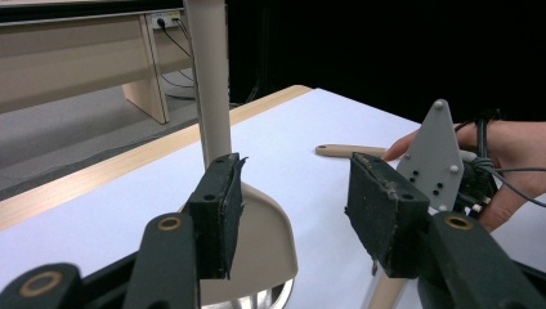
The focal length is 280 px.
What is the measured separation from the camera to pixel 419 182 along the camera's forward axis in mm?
247

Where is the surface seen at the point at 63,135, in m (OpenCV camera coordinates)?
(-1.245, -0.113, 1.650)

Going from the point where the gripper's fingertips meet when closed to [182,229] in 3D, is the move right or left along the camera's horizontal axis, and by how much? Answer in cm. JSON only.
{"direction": "left", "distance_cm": 3.1}

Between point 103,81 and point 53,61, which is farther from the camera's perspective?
point 103,81

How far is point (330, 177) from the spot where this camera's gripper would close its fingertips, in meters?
0.342

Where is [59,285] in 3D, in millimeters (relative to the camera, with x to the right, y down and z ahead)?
(-39, 24, 50)

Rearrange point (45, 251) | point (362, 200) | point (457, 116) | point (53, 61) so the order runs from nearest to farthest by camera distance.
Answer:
point (362, 200) < point (45, 251) < point (457, 116) < point (53, 61)

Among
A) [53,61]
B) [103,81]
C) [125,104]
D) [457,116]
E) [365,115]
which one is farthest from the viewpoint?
[125,104]

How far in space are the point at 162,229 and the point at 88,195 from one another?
1.305ft

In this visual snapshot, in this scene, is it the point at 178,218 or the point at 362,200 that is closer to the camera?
the point at 178,218

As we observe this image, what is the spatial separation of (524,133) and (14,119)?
243.5cm

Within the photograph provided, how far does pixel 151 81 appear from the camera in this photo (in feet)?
5.460

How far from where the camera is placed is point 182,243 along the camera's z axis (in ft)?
0.200

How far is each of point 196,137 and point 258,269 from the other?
39.8cm

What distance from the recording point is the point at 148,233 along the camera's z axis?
0.064 m

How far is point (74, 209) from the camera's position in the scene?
0.366 metres

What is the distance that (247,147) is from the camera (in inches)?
19.78

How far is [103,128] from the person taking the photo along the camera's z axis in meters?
1.739

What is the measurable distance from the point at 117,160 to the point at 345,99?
0.514 metres

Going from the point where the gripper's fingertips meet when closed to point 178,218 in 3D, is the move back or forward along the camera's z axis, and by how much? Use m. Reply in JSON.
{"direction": "back", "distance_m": 0.044}

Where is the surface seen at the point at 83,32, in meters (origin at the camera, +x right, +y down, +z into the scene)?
(-0.886, -0.570, 1.293)

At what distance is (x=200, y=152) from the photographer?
19.00 inches

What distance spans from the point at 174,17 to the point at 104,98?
0.951m

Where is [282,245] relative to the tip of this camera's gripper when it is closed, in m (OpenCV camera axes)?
(-0.003, 0.057, 0.086)

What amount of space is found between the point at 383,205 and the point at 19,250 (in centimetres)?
40.2

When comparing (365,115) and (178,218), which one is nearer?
(178,218)

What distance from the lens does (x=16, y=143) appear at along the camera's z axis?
1.566 metres
